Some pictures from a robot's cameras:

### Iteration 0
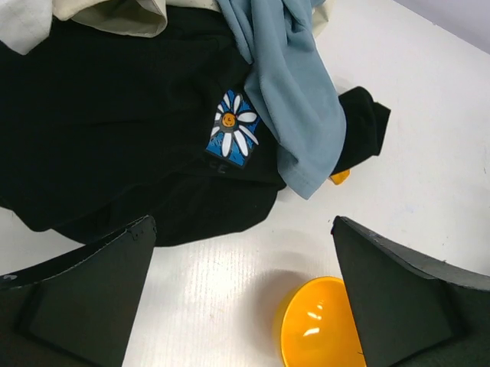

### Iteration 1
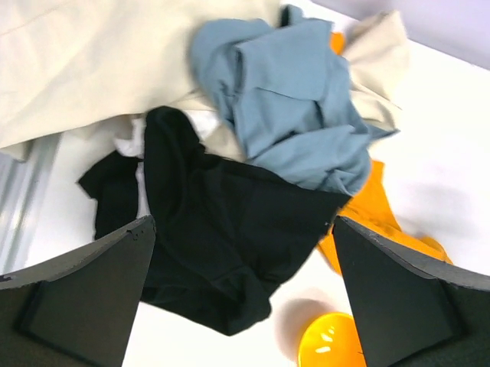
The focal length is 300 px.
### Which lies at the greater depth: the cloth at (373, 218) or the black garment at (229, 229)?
cloth

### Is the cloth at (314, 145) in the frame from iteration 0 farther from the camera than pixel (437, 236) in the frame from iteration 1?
nope

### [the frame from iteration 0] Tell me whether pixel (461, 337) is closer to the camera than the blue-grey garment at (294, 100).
yep

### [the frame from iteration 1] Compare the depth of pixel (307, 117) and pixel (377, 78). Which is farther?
pixel (377, 78)

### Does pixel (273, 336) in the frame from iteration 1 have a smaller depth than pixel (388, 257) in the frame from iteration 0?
nope

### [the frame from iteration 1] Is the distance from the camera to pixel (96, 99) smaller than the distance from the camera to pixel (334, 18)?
yep

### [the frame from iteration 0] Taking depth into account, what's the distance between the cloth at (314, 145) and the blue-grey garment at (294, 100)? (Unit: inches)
2.1

